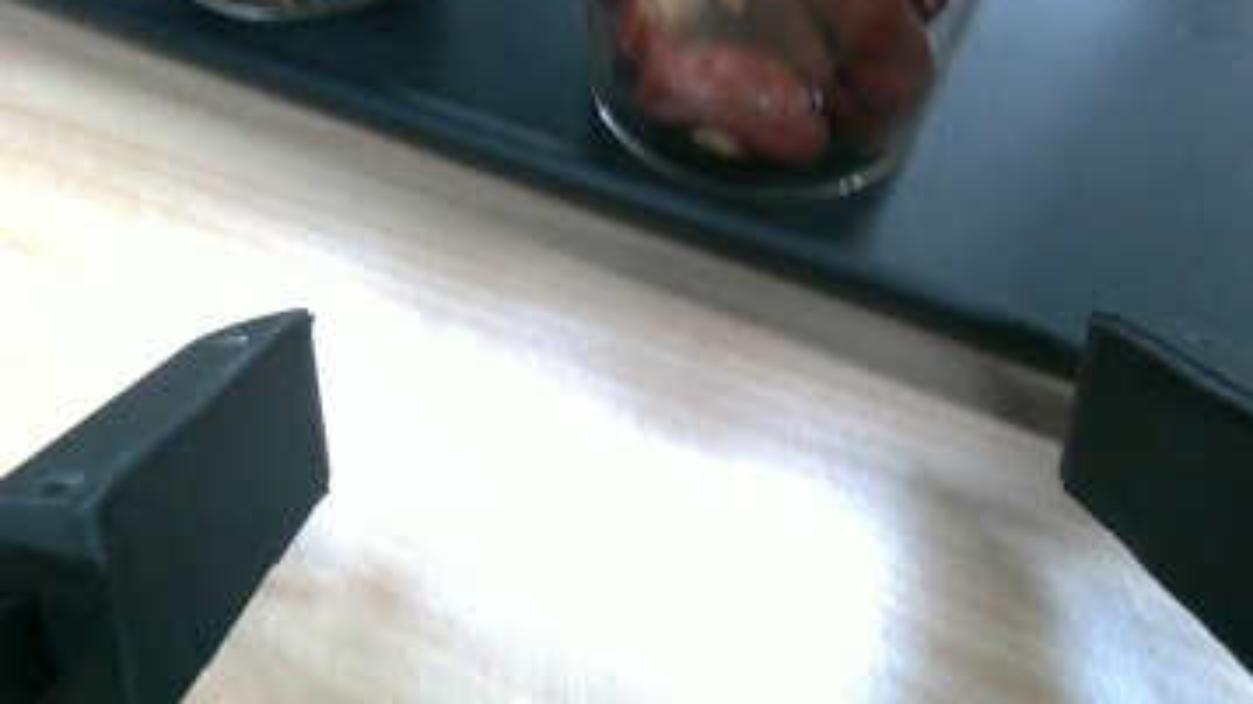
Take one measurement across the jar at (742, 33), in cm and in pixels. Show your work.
Physical size ≈ 5.8 cm
Edges: (589, 33), (957, 33)
Size in pixels = 957 − 589 = 368 px
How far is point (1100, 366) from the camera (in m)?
0.08
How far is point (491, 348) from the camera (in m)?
0.12
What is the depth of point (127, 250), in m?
0.13
